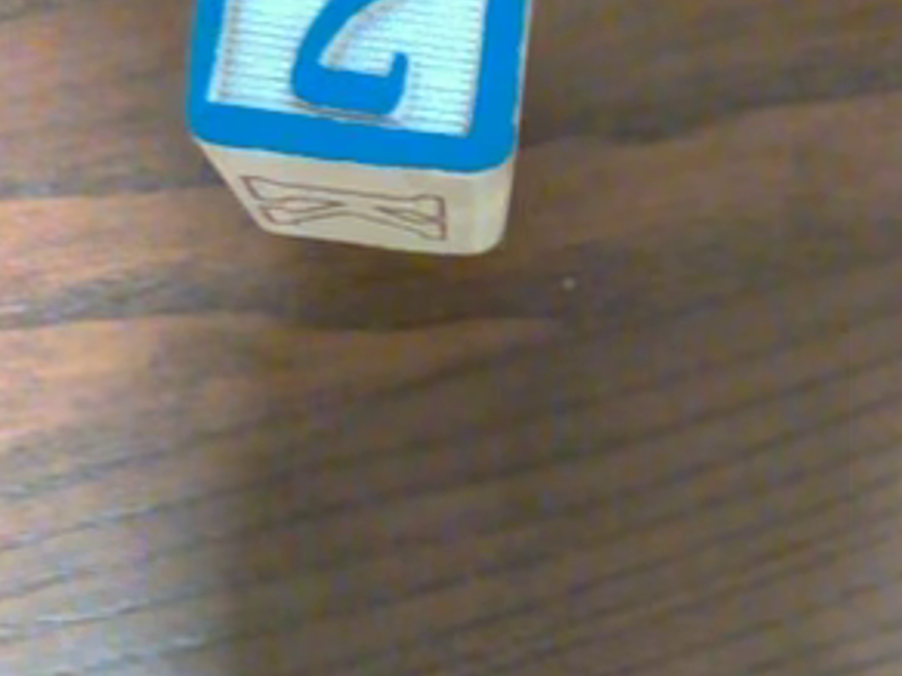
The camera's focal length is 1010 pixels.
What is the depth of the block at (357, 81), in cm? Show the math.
Real span ≈ 3.0 cm
Endpoints: (189, 64), (521, 98)
Span in pixels = √((521 − 189)² + (98 − 64)²) = 334 px
Distance from the camera = focal length × real span / span in pixels = 1010 × 3.0 / 334 = 9.1 cm
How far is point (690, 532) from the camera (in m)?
0.123
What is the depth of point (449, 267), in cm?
12.1
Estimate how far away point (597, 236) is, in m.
0.123
